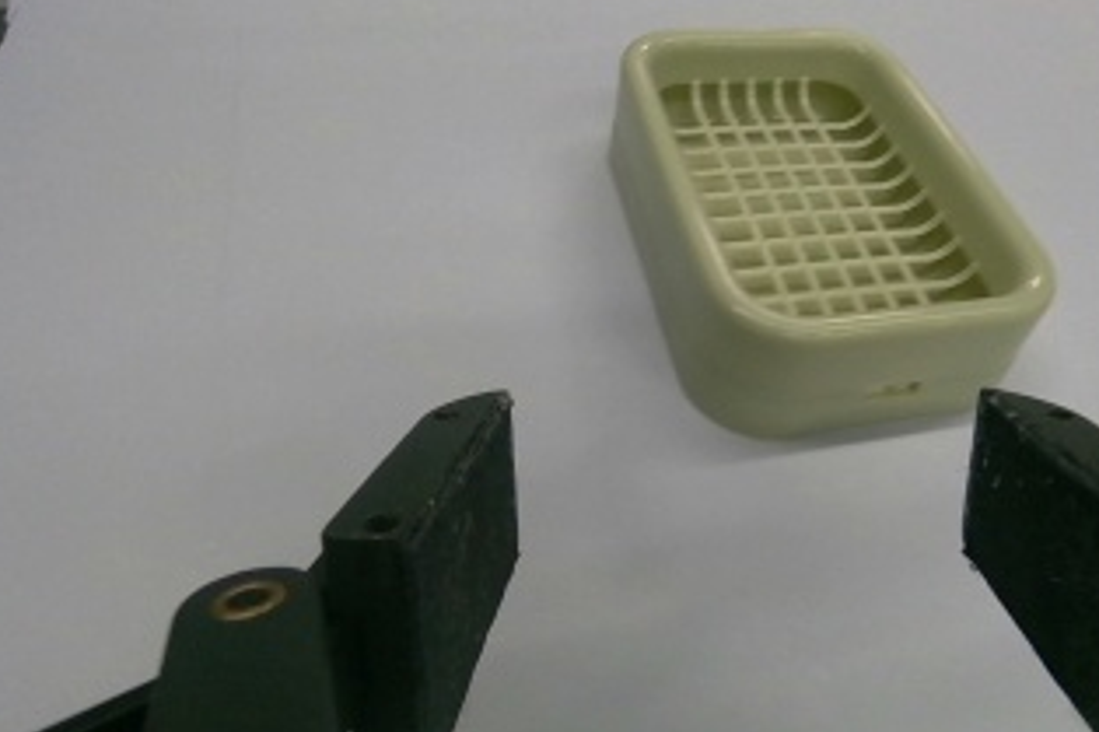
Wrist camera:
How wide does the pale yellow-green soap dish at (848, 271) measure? About 88mm.
